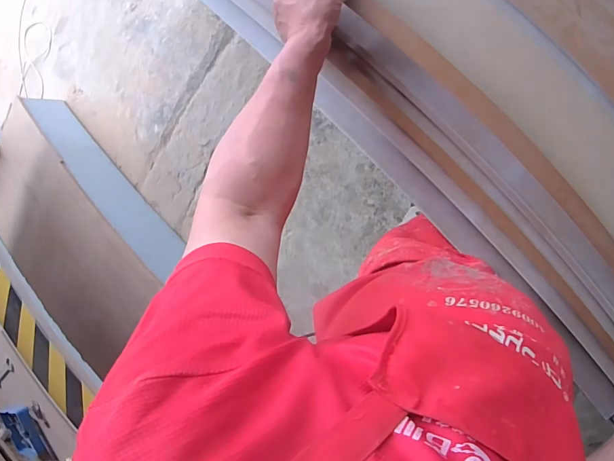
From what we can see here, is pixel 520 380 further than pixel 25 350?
No

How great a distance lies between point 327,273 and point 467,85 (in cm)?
115.6

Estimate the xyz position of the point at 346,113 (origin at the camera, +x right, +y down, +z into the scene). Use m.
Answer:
(0.056, -0.169, 0.584)

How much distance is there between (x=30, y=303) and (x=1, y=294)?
0.327 feet

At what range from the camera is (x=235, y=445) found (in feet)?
0.603

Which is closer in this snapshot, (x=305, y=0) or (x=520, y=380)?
(x=520, y=380)

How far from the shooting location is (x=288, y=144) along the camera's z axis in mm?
430

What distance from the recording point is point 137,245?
1.515 m

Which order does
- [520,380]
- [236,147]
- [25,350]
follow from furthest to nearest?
1. [25,350]
2. [236,147]
3. [520,380]

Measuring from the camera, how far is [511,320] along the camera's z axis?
0.380 m

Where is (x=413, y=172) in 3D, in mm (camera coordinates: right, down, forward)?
(150, -82, 572)

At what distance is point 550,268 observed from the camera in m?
0.512

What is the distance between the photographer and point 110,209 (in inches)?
62.09

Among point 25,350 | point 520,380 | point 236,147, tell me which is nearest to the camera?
point 520,380

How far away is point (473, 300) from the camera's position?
410 mm

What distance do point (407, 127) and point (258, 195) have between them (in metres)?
0.258

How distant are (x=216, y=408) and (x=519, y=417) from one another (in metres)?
0.204

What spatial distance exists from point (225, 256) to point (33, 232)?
75.96 inches

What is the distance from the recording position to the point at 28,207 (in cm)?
170.4

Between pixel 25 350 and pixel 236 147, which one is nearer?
pixel 236 147

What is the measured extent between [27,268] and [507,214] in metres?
2.191

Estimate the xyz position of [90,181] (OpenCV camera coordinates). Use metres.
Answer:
(-0.935, -0.200, 1.616)

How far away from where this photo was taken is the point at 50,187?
161.9 centimetres
